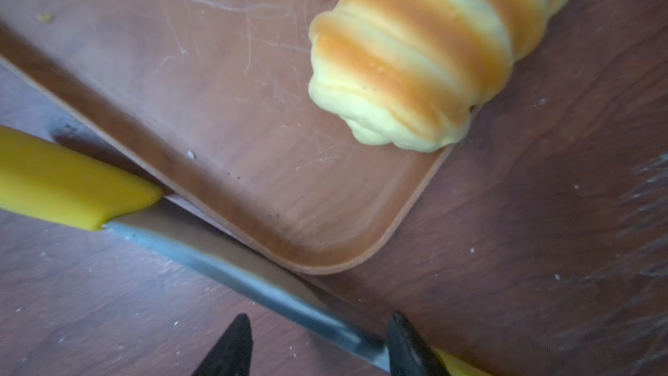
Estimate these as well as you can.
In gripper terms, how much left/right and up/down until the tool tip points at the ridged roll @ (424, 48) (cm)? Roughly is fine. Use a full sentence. The end effector points straight at the ridged roll @ (424, 48) after shifting 3 cm right and 9 cm up.
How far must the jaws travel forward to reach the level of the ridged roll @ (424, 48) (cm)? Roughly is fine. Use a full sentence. Moving straight along its axis, the tool tip reaches the level of the ridged roll @ (424, 48) after 2 cm.
